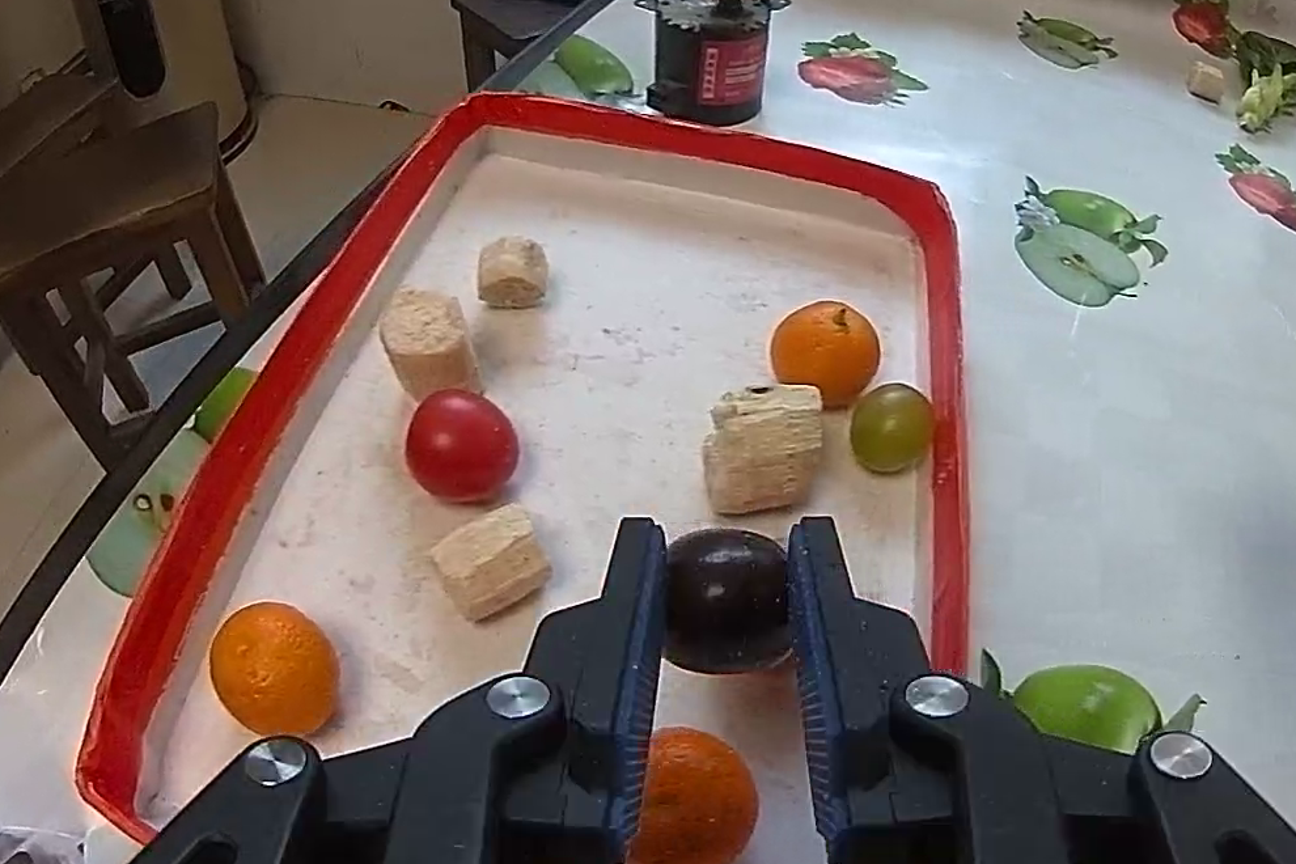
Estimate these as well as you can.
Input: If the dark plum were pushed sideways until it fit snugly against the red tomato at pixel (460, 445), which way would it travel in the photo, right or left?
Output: Left.
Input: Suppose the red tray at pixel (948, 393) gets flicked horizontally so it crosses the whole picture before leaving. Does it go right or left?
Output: Left.
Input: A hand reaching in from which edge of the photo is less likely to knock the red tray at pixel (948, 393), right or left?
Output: Left.
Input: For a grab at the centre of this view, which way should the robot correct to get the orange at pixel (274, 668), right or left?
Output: Left.
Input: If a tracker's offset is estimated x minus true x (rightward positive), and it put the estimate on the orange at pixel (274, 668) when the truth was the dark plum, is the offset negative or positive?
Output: Negative.
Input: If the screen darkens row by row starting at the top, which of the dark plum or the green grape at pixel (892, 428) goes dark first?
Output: The green grape.
